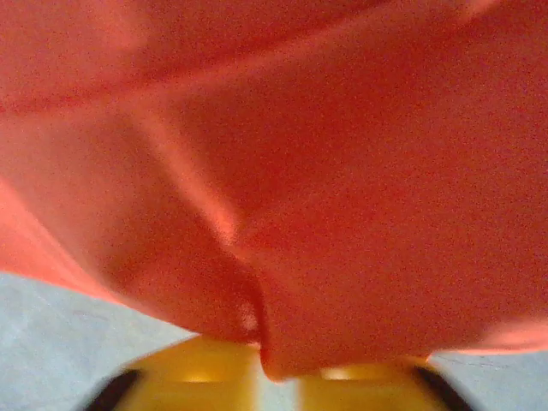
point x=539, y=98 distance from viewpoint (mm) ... 77
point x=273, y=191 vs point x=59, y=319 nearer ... point x=273, y=191
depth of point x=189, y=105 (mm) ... 97
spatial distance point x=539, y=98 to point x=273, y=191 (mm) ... 69
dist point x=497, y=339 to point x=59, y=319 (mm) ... 157
